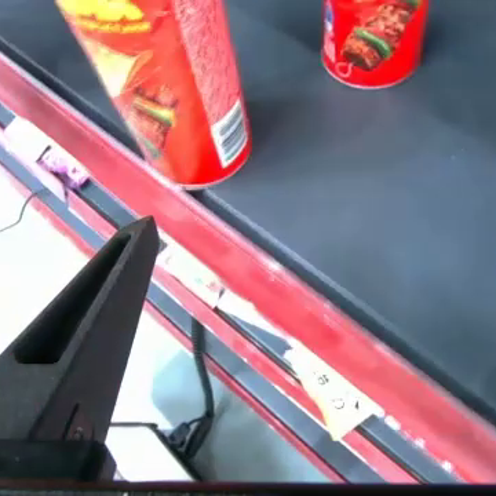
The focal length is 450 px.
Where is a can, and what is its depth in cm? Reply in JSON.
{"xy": [156, 46], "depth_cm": 17.7}
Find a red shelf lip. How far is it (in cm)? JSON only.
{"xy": [466, 442], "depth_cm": 20.7}
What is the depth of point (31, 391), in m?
0.070
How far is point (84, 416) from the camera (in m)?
0.081
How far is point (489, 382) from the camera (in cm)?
20.4
